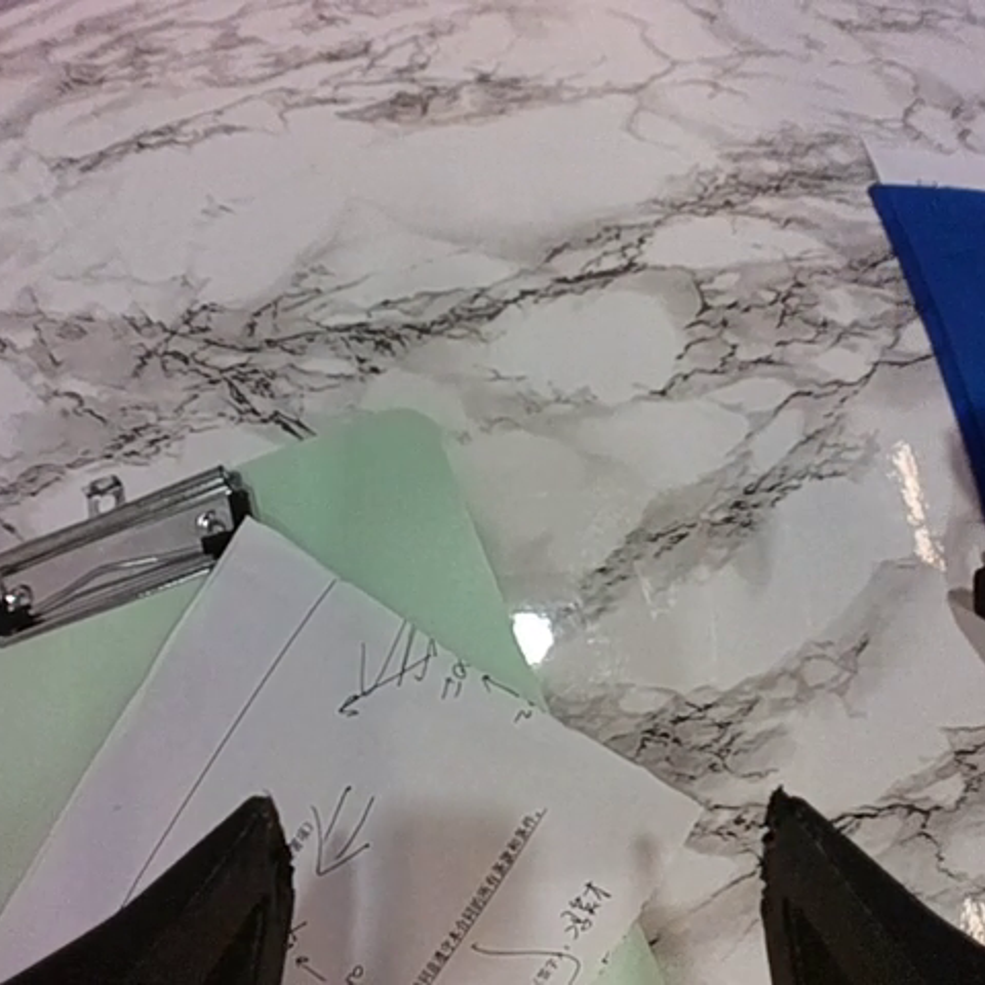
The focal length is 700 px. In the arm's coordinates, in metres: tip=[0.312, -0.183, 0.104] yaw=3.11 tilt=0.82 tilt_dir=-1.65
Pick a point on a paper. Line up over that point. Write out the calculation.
Paper: pixel (477, 842)
Where the gripper would land: (509, 804)
Offset right in the image ≈ -0.009 m
Offset up in the image ≈ -0.010 m
Image right, in the arm's axes = (cos(yaw), sin(yaw)) = (cos(3.11), sin(3.11)) = (-1.000, 0.032)
Image up, in the arm's axes = (-sin(yaw), cos(yaw)) = (-0.032, -1.000)
Move = offset right × image right + offset up × image up = -0.009 × (-1.000, 0.032) + (-0.010) × (-0.032, -1.000) = (0.009, 0.010) m
Goal = tip + move = (0.312, -0.183) + (0.009, 0.010) = (0.321, -0.173) m
Length of the move = √(0.009² + 0.010²) = 0.013 m
Lined up already (within 0.02 m)? 0.013 < 0.02, so yes
